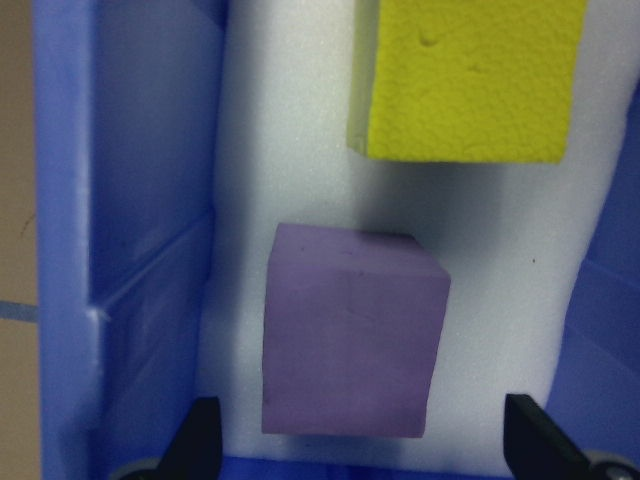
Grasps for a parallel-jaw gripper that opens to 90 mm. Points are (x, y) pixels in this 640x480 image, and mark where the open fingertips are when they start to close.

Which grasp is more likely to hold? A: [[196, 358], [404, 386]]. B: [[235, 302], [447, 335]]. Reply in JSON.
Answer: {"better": "B", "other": "blocked"}

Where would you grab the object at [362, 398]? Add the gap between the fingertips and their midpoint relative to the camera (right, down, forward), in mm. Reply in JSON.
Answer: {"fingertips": [[239, 313], [445, 325]], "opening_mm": 81, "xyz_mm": [8, 31, 181]}

